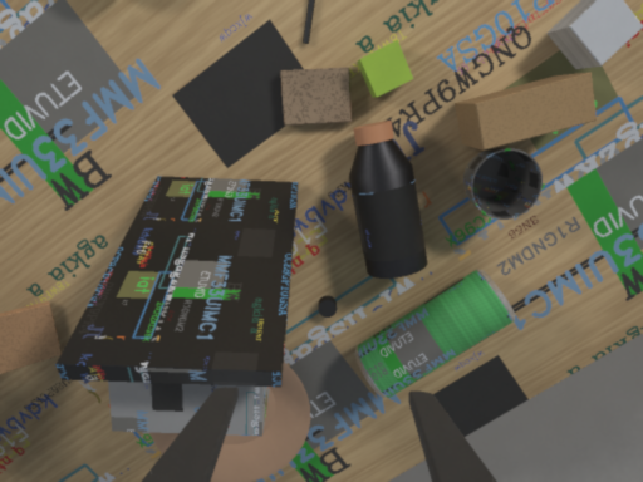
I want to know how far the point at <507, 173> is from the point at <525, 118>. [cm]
7.3 centimeters
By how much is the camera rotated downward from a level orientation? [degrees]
74°
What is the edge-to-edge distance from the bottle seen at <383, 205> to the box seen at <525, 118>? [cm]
4.8 centimeters
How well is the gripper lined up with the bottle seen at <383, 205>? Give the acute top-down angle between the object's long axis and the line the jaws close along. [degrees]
77°
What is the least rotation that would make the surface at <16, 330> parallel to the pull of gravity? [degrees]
54°
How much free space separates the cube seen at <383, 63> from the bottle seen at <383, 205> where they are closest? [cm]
2.0 centimeters
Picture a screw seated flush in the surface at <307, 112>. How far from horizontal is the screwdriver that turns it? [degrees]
90°
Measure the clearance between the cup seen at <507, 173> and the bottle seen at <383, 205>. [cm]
3.9 centimeters
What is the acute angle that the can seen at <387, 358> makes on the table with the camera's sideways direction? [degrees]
35°
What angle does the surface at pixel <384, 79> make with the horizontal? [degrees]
0°
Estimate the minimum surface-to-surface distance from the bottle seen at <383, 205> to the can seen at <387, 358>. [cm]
3.3 centimeters
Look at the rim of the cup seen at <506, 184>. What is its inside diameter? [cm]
5.2 centimeters
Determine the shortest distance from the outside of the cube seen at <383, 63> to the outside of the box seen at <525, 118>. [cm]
4.4 centimeters
